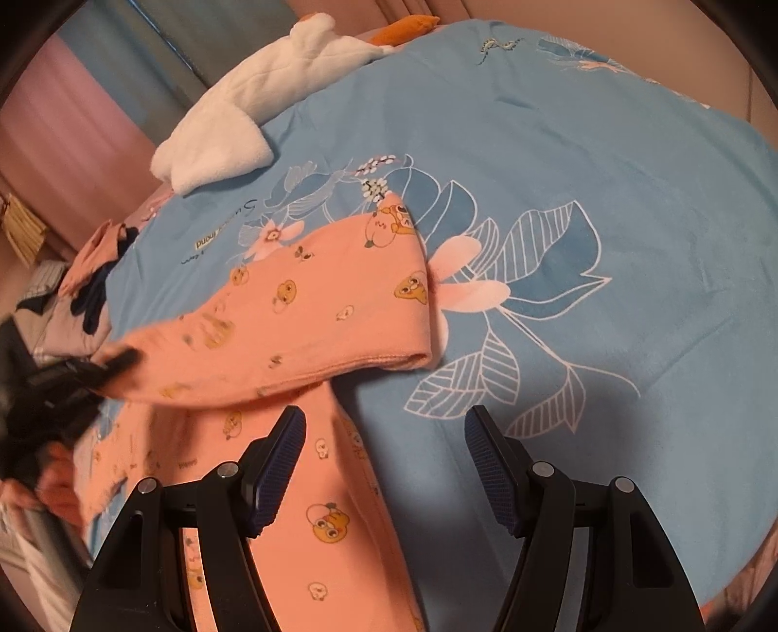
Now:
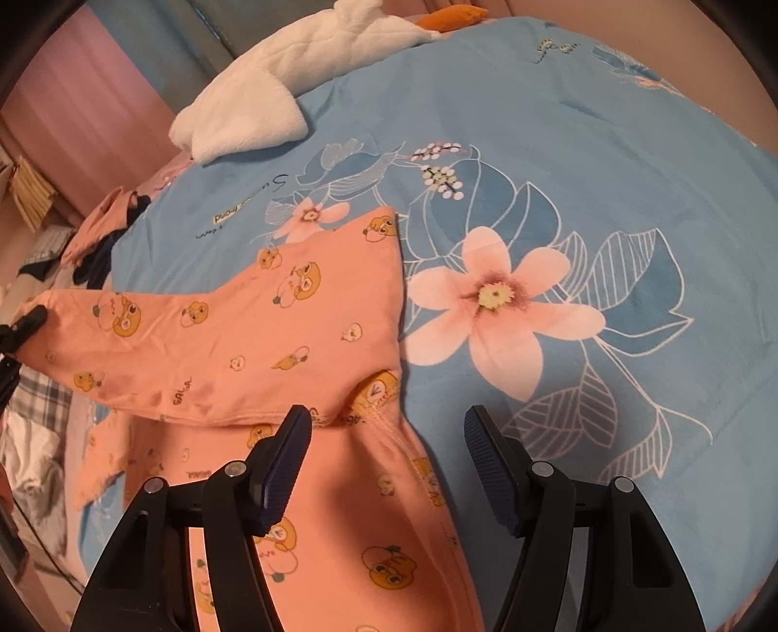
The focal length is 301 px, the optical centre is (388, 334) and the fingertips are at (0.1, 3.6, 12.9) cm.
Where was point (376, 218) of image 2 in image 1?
[324, 232]
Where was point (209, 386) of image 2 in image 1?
[195, 390]
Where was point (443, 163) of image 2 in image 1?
[379, 175]
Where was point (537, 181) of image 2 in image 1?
[461, 178]
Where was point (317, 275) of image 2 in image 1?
[277, 286]
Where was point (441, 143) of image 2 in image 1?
[379, 157]
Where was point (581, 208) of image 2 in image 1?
[500, 196]
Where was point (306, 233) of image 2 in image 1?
[268, 251]
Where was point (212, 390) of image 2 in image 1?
[197, 393]
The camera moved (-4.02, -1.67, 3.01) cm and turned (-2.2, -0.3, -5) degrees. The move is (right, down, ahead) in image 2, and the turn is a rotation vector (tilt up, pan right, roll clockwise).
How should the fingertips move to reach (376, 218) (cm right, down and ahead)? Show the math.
In image 1: (324, 232)
Lens distortion: too large to triangulate
Depth by eye ~ 21.1 cm
Right of the camera ~ -0.9 cm
Down from the camera ~ -8.6 cm
Offset = (right, down, depth) - fingertips = (-0.9, -8.6, 21.1) - (0.1, 3.6, 12.9) = (-1.0, -12.2, 8.2) cm
Would closing now pinch that exact spot? no
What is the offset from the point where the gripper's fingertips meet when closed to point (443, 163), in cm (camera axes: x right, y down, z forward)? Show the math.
In image 1: (379, 175)
Lens distortion: too large to triangulate
Depth by eye ~ 22.4 cm
Right of the camera ~ 4.7 cm
Down from the camera ~ -14.7 cm
Offset = (right, down, depth) - fingertips = (4.7, -14.7, 22.4) - (0.1, 3.6, 12.9) = (4.6, -18.3, 9.5) cm
Would closing now pinch that exact spot? no
